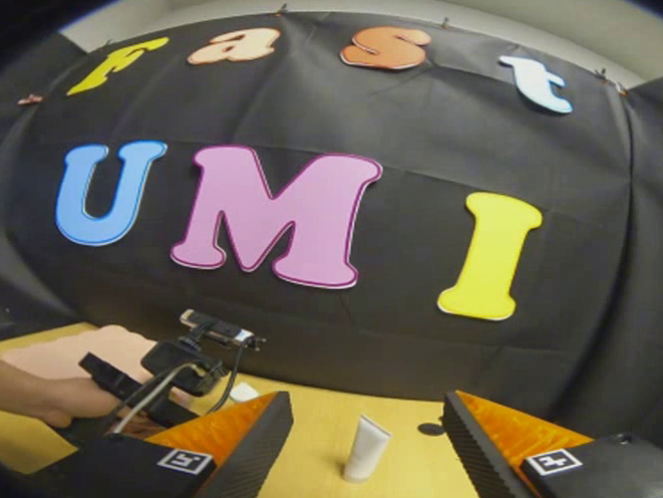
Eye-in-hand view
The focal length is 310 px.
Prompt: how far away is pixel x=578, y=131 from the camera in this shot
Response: approx. 48.8 centimetres

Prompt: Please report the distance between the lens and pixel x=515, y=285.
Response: approx. 53.3 centimetres

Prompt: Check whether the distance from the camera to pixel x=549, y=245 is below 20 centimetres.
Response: no

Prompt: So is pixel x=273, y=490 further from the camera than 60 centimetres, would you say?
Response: no

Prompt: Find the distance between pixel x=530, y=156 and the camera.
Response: approx. 51.3 centimetres

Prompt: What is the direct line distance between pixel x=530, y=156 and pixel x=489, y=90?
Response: approx. 20.1 centimetres

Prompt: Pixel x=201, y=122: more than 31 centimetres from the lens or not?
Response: yes

